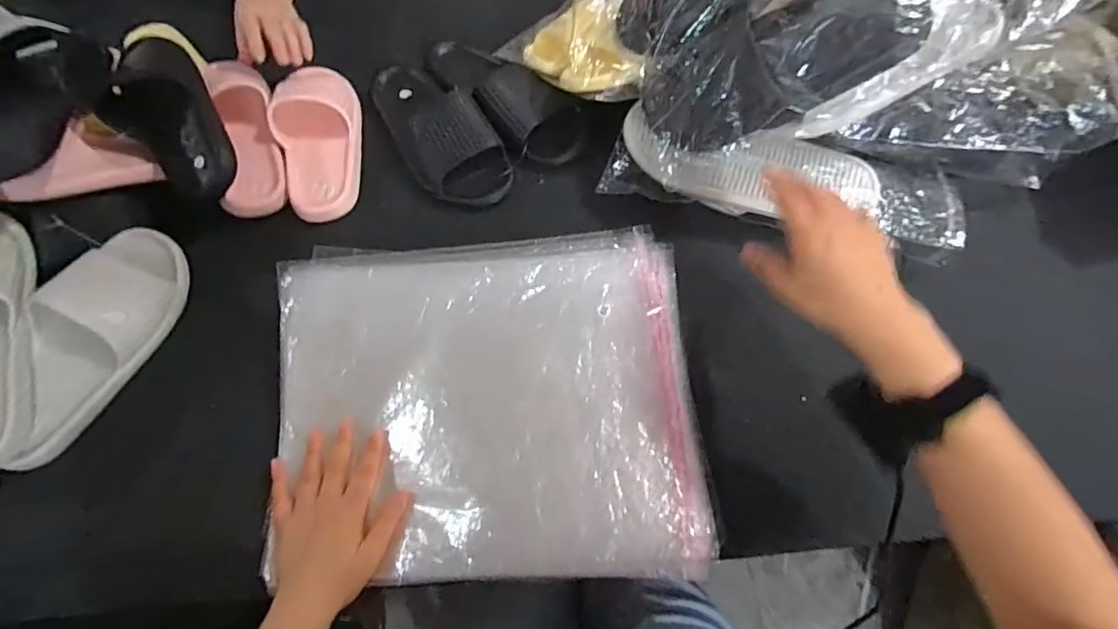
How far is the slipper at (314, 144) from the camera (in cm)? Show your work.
Edges: (315, 65), (314, 222)
Real span across the view ~ 20.3 cm
Span in pixels = sqrt((315 - 314)**2 + (222 - 65)**2) = 157 px
Focal length ~ 530 px
Depth = focal length * real span / span in pixels = 530 * 20.3 / 157 = 68.5 cm
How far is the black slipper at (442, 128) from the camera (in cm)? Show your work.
Edges: (395, 65), (488, 206)
Real span across the view ~ 21.4 cm
Span in pixels = sqrt((488 - 395)**2 + (206 - 65)**2) = 169 px
Depth = focal length * real span / span in pixels = 530 * 21.4 / 169 = 67.1 cm
